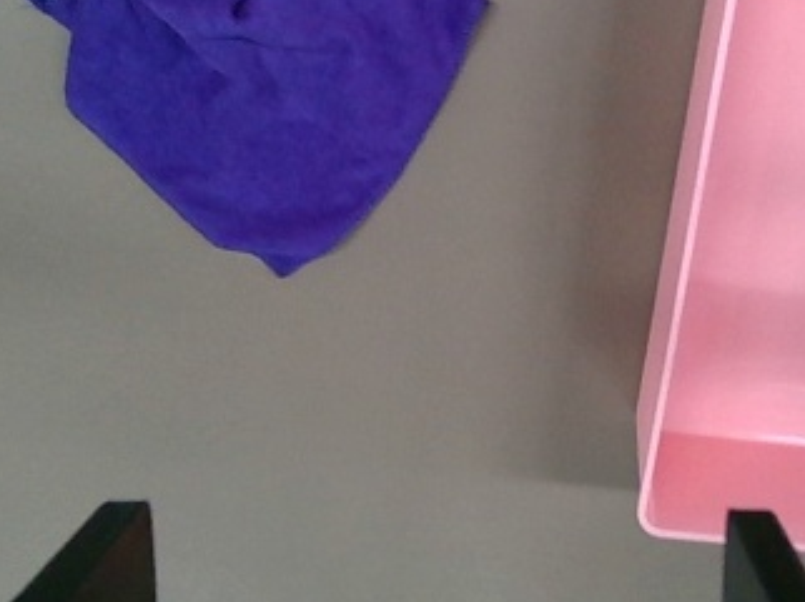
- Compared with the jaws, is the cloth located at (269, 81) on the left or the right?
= left
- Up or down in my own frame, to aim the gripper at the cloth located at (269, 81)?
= up
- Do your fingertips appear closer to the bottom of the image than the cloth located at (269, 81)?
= yes
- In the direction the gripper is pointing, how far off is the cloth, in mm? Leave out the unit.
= 410
